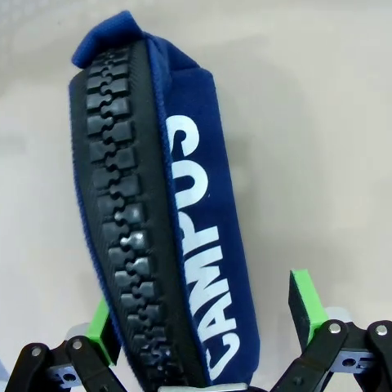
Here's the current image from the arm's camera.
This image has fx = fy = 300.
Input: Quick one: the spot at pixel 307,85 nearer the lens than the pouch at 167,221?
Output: Nope
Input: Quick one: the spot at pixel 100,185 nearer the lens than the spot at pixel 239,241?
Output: Yep
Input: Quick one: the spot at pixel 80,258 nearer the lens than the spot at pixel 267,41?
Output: Nope
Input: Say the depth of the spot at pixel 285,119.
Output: I'd estimate 16.5 centimetres.
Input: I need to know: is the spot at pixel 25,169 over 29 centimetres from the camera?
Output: Nope
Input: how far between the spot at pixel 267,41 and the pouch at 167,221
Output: Looks like 13.2 centimetres.
